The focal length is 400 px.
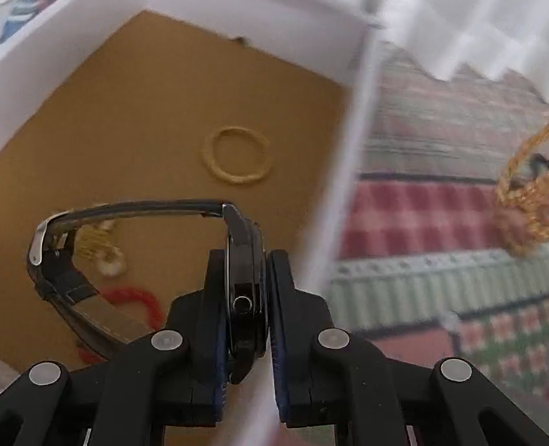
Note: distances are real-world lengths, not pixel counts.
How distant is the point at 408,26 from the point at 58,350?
59.5 centimetres

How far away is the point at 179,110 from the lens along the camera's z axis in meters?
0.39

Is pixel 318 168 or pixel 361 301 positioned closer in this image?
pixel 361 301

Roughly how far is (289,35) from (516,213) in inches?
14.67

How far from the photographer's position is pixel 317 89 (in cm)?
45.9

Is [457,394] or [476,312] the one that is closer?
[457,394]

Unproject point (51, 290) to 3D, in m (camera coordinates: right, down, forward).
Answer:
(-0.077, 0.026, 0.123)

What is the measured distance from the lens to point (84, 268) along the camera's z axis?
0.30m

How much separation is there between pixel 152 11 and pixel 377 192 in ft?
1.20

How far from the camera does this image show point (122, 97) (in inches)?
15.01

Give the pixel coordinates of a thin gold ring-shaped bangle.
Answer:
(239, 154)

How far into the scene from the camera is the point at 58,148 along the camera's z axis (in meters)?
0.34

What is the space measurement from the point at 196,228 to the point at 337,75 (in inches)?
10.59

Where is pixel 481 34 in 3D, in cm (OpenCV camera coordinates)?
(35.0, -29.3, 53.9)

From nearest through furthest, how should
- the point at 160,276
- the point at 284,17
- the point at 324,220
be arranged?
the point at 324,220 < the point at 160,276 < the point at 284,17

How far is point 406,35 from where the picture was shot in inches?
21.04

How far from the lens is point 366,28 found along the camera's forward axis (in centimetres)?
39.9

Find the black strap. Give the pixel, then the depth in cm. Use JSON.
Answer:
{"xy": [69, 283], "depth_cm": 12.7}

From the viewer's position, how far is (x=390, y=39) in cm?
54.6
